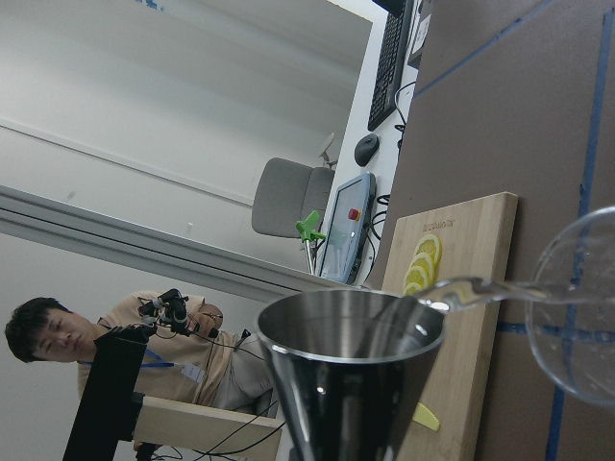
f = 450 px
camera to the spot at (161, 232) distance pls 64.4 centimeters
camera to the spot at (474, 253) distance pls 49.7 centimeters
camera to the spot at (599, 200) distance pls 38.3 centimeters
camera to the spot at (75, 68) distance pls 249.6 centimeters
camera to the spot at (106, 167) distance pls 248.4 centimeters
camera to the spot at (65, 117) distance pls 245.1 centimeters
